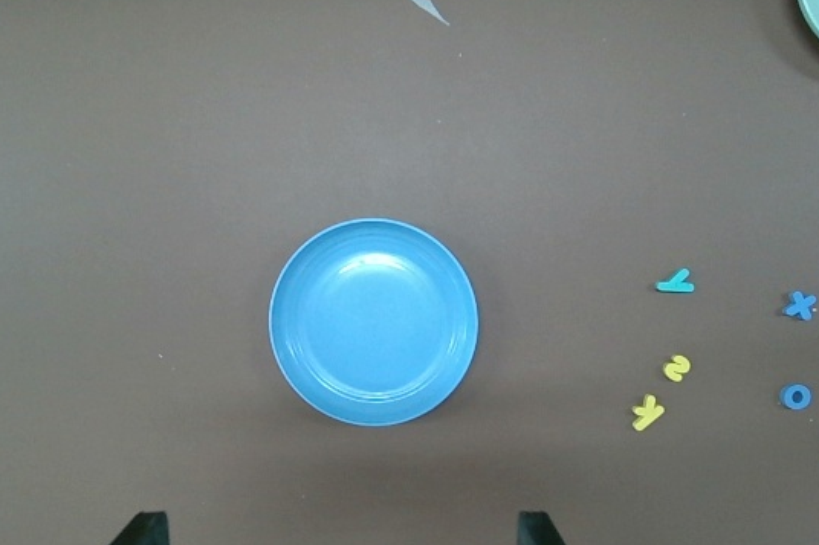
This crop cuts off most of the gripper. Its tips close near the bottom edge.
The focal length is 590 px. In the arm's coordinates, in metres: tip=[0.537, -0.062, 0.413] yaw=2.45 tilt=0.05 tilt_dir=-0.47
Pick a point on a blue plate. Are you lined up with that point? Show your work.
Blue plate: pixel (372, 310)
Spot straight below the gripper: (394, 322)
Offset right in the picture ~ -0.021 m
Offset up in the picture ~ 0.013 m
Picture right, in the arm's axes = (cos(yaw), sin(yaw)) = (cos(2.45), sin(2.45)) = (-0.770, 0.638)
Picture up, in the arm's axes = (-sin(yaw), cos(yaw)) = (-0.638, -0.770)
Move = offset right * picture right + offset up * picture up = -0.021 * (-0.770, 0.638) + 0.013 * (-0.638, -0.770) = (0.008, -0.023) m
Goal = tip + move = (0.537, -0.062) + (0.008, -0.023) = (0.545, -0.085) m
Length of the move = sqrt(0.008**2 + (-0.023)**2) = 0.024 m
Lined up (within 0.02 m)? 0.024 >= 0.02, so no
